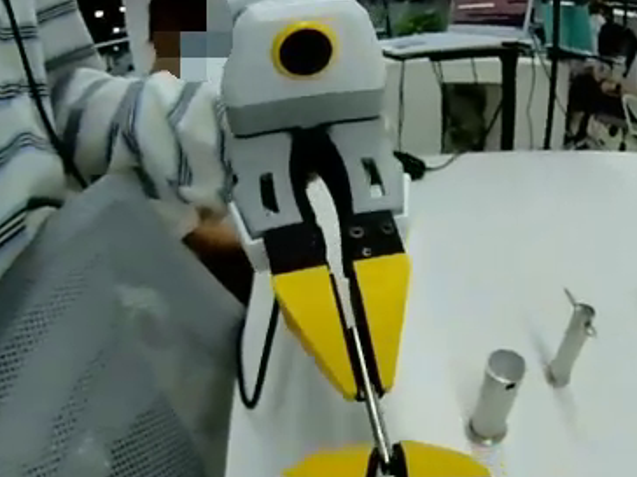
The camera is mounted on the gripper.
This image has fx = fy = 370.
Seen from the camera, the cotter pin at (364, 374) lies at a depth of 11.2 centimetres.
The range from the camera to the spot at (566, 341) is 17.6 centimetres.
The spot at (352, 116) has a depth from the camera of 17.3 centimetres.
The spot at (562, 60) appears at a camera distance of 138.4 centimetres.
